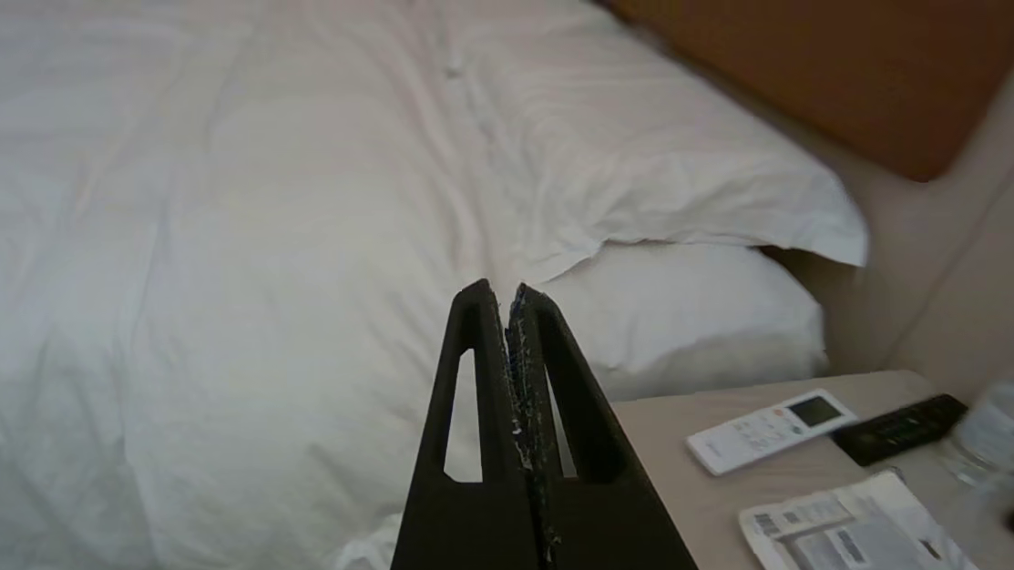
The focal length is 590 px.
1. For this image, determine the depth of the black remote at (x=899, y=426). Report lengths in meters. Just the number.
0.626
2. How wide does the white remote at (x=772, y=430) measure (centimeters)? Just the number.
4.9
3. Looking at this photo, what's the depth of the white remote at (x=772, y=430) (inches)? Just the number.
24.2
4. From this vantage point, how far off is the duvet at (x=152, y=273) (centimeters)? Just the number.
61.2
